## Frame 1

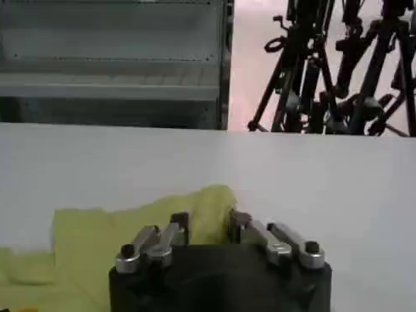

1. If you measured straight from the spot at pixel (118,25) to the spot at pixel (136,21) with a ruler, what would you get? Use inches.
2.6 in
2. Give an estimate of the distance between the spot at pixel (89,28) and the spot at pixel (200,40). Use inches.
15.7 in
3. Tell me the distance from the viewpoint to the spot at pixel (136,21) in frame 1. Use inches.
39.1 in
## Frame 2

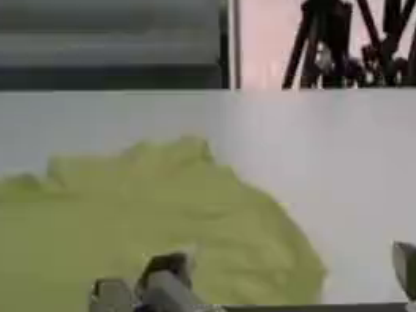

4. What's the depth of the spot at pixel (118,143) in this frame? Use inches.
21.8 in
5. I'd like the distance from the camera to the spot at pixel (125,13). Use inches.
54.6 in
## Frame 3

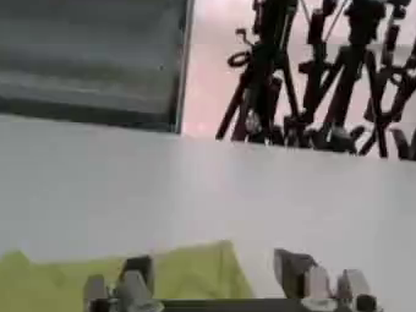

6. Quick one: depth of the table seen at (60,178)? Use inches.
16.6 in
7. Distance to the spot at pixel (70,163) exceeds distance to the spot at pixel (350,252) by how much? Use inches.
4.1 in
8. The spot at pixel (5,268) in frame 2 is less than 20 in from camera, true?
yes
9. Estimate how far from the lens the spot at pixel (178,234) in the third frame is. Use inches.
13.8 in
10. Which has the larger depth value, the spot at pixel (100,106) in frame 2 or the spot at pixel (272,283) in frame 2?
the spot at pixel (100,106) in frame 2
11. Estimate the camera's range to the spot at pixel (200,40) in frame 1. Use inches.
40.3 in
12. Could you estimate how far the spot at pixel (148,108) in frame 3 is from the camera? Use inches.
40.6 in
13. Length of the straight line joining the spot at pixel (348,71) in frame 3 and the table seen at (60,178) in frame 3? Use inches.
38.9 in
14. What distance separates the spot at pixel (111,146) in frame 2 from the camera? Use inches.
21.5 in
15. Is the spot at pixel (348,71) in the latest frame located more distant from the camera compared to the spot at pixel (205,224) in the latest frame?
yes
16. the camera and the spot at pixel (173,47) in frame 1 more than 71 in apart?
no
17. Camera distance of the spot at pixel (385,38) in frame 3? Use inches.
50.1 in
